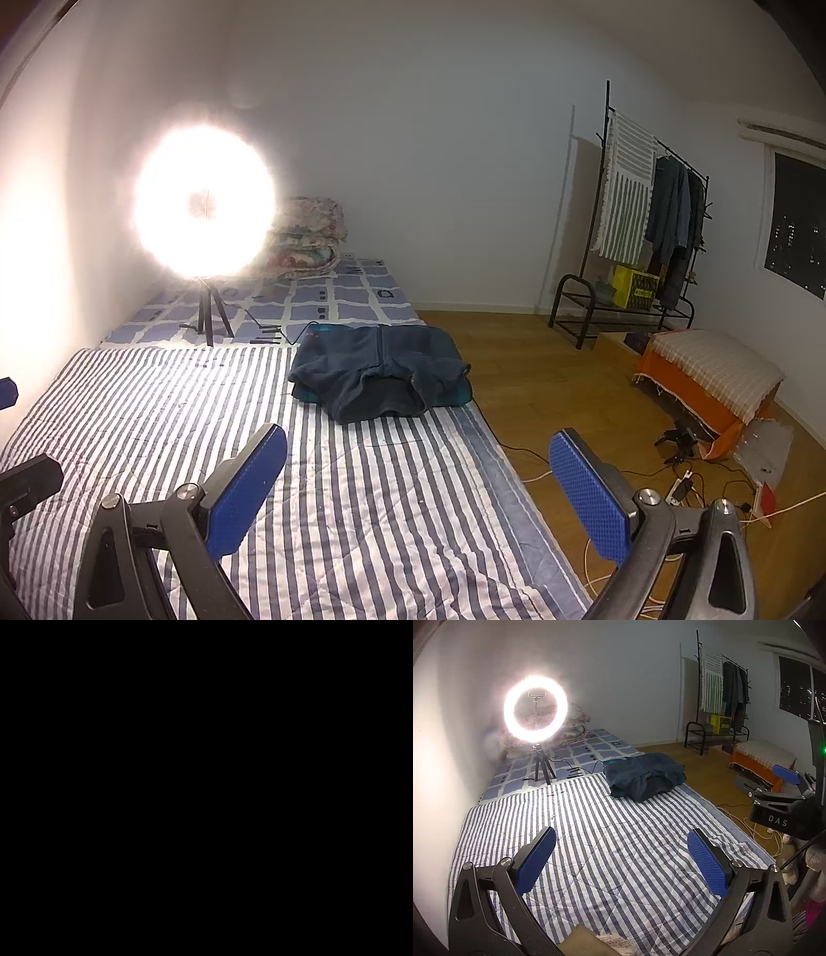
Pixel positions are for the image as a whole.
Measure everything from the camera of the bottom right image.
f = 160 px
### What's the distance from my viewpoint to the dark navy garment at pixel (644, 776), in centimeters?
Close to 61.2 cm.

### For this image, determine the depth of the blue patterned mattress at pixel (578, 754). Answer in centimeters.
That's 106.7 cm.

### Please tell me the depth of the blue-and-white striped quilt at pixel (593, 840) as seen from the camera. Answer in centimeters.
Looks like 43.9 cm.

